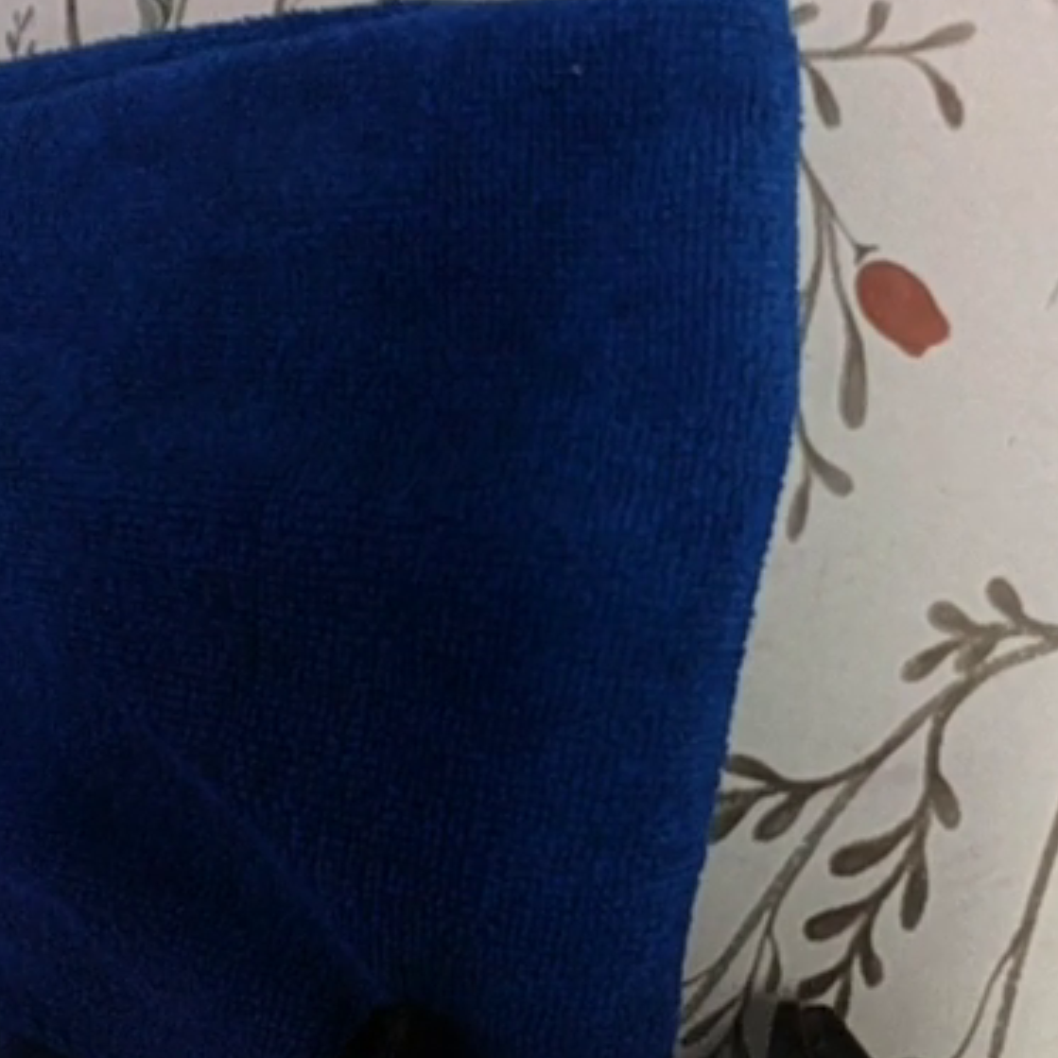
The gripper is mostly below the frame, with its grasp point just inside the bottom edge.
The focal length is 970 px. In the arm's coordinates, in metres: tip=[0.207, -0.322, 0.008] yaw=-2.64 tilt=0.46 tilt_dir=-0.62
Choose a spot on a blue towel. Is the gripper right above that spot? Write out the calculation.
Blue towel: pixel (245, 432)
Where the gripper would land: (601, 1048)
Gap right in the picture ≈ -0.036 m
Gap up in the picture ≈ 0.064 m
Picture right, in the arm's axes = (cos(yaw), sin(yaw)) = (cos(-2.64), sin(-2.64)) = (-0.877, -0.481)
Picture up, in the arm's axes = (-sin(yaw), cos(yaw)) = (0.481, -0.877)
Move = gap right · picture right + gap up · picture up = -0.036 · (-0.877, -0.481) + 0.064 · (0.481, -0.877) = (0.062, -0.039) m
New position = tip + move = (0.207, -0.322) + (0.062, -0.039) = (0.269, -0.361) m
Distance to move = √(0.062² + (-0.039)²) = 0.073 m
Lined up (within 0.02 m)? 0.073 ≥ 0.02, so no
